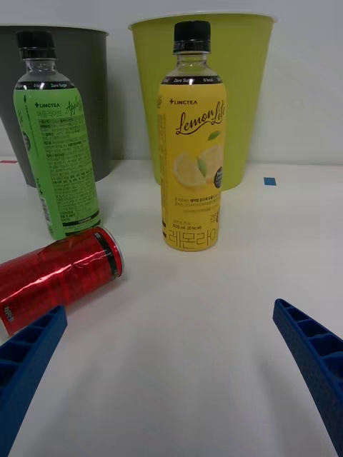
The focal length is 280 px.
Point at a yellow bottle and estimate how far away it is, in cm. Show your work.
Pixel: (191, 107)
Endpoints: (191, 21), (191, 250)
Span in pixels = 250 - 21 = 229 px
Real span ≈ 20.3 cm
Distance from the camera = focal length × real span / span in pixels = 280 × 20.3 / 229 = 24.8 cm
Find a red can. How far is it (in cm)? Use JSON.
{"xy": [26, 289], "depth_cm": 19.5}
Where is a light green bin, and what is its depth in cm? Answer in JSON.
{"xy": [239, 50], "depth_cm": 34.3}
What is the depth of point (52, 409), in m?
0.166
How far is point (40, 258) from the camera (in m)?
0.211
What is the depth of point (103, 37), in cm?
41.7
